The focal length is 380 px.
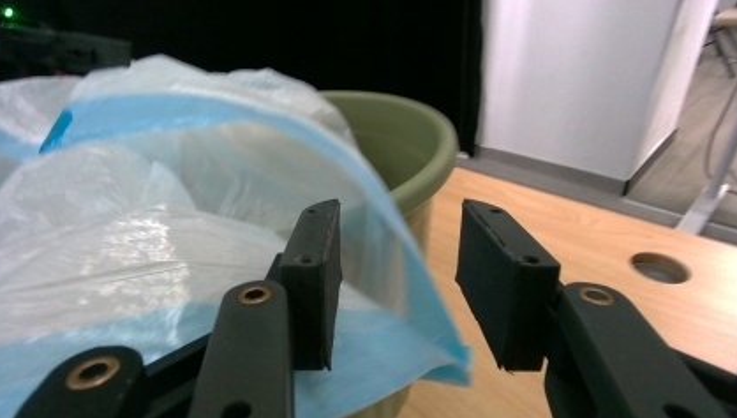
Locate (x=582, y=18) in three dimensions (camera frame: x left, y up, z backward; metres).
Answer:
(-0.842, 0.749, -1.499)

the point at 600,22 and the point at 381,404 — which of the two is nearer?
the point at 381,404

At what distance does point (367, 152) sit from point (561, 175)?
5.751 ft

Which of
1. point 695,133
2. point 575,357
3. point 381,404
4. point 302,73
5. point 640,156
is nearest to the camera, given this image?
point 575,357

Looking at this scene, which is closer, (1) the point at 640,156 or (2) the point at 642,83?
(2) the point at 642,83

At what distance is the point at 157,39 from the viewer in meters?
1.048

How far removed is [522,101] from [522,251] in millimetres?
1916

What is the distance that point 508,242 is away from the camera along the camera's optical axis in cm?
8.0

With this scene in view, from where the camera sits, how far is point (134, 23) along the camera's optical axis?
1004 millimetres

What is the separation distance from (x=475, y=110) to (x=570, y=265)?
1660 millimetres

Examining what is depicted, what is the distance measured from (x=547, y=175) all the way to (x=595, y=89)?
43.5cm

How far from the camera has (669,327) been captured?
0.324 meters

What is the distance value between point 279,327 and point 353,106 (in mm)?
257

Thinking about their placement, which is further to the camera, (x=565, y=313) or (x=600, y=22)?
(x=600, y=22)

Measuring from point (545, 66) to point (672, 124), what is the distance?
0.868 metres

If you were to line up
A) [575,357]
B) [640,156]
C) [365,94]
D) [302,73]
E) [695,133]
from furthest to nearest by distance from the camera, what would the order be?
[695,133] > [640,156] > [302,73] > [365,94] > [575,357]

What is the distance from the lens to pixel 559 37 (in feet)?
5.169

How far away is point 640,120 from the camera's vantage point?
60.28 inches

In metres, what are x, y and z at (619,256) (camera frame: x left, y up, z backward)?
(-0.268, -0.051, -0.406)

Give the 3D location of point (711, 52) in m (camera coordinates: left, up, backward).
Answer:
(-3.066, 1.403, -3.421)

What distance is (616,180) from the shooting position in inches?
64.84

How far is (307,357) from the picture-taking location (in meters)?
0.075

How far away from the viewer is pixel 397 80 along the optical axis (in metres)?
1.628
